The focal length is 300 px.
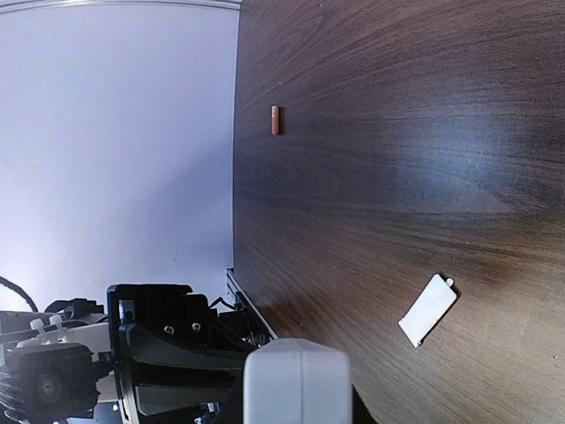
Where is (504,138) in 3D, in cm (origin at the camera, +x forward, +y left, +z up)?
(13.9, -12.6, 4.2)

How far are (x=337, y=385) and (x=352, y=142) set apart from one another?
0.801ft

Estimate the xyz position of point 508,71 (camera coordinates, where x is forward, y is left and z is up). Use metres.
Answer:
(0.128, -0.129, 0.081)

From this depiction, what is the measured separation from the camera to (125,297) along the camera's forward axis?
0.160m

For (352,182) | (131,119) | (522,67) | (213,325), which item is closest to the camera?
(522,67)

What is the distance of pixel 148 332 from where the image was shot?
137 mm

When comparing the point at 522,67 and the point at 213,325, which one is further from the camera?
the point at 213,325

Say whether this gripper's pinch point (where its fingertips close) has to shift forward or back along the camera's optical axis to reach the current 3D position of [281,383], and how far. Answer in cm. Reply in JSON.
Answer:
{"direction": "back", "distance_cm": 3.0}

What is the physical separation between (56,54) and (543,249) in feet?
2.991

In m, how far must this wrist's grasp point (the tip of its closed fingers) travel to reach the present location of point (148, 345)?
0.087

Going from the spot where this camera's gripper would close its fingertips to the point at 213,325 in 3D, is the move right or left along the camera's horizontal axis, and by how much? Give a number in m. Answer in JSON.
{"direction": "left", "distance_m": 0.049}

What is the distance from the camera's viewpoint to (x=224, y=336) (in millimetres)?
167

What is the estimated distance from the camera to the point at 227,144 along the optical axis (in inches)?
28.78

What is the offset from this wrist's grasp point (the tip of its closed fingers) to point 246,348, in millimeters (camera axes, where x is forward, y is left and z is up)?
(60, 24, -21)

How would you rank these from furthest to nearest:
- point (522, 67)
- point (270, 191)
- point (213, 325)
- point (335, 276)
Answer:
point (270, 191) > point (335, 276) > point (213, 325) > point (522, 67)

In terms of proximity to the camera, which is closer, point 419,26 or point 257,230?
point 419,26

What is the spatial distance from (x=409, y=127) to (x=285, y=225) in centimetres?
25.3

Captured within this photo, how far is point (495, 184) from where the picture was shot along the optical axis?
0.147 meters

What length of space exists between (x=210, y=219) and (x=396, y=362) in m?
0.603

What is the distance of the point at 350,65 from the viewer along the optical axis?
10.55 inches

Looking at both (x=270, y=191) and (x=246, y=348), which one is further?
(x=270, y=191)

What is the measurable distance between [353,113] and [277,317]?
13.73 inches

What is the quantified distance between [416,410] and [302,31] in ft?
1.466

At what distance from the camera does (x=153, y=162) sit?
667 millimetres

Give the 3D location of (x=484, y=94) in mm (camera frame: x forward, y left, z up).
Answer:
(147, -121, 71)

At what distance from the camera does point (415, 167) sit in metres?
0.207

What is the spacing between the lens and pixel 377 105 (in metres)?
0.240
